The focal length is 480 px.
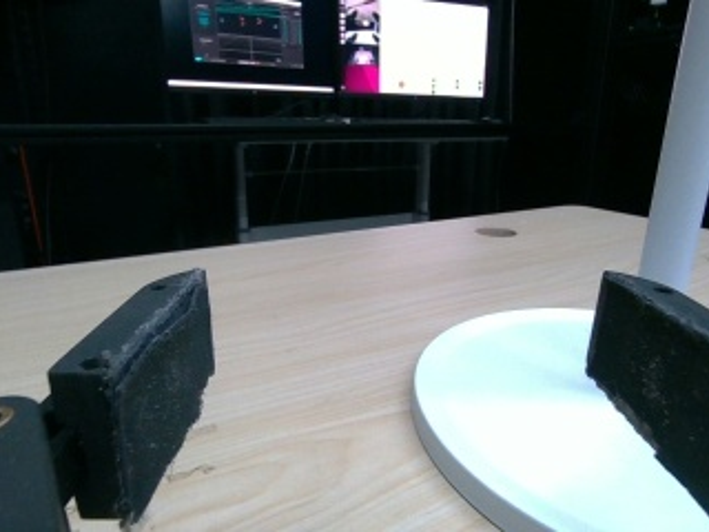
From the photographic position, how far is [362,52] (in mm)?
1168

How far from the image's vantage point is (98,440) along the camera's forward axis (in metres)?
0.06

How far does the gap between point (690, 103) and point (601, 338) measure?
0.14 meters

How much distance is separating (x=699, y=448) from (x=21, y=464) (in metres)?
0.09

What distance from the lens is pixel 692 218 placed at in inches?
7.91

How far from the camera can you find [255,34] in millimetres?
1013

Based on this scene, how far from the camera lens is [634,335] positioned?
89 millimetres

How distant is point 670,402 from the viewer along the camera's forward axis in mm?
80

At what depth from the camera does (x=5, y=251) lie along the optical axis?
2.880ft

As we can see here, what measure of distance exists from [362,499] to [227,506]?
0.163 ft

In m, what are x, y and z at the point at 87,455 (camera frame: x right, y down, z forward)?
(-0.036, 0.025, 0.064)

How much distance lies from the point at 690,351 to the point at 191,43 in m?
1.05

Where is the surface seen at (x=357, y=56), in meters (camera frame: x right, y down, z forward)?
(0.008, -0.510, 1.169)

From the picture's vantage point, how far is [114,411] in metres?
0.06

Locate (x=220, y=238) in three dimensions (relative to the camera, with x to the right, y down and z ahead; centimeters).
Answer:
(-40.6, -8.4, 146.1)

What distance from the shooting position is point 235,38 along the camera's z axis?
3.256 ft
